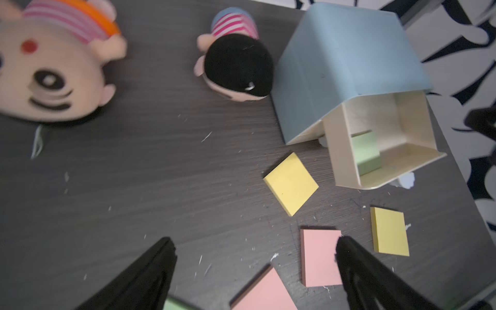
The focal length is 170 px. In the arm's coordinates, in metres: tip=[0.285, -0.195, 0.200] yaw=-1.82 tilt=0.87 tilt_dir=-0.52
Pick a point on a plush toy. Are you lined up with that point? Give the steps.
Plush toy: at (235, 67)
Where the gripper would land if lowered straight down: (214, 229)
Offset right in the picture ≈ 0.003 m
Offset up in the picture ≈ 0.203 m
Picture right, in the arm's axes = (cos(yaw), sin(yaw)) = (cos(-1.82), sin(-1.82)) = (-0.247, -0.969)
Picture up, in the arm's axes = (-sin(yaw), cos(yaw)) = (0.969, -0.247)
Move = offset right × picture right + offset up × picture up = 0.003 × (-0.247, -0.969) + 0.203 × (0.969, -0.247) = (0.196, -0.053) m
Target = tip + move = (0.285, -0.195) + (0.196, -0.053) = (0.481, -0.248) m
Distance to move = √(0.196² + (-0.053)²) = 0.203 m
Lined up (within 0.02 m)? 0.203 ≥ 0.02, so no
